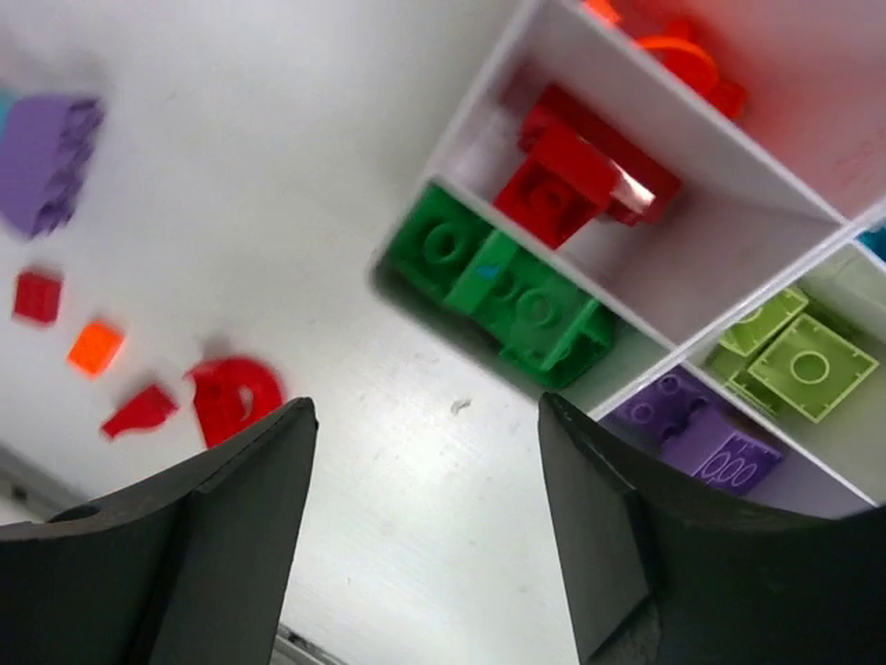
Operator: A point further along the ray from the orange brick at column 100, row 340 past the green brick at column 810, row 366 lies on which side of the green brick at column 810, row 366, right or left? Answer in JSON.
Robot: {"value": "right"}
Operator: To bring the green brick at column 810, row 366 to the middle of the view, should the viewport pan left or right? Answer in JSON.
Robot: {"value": "right"}
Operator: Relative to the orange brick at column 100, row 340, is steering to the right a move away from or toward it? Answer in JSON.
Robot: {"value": "away from"}
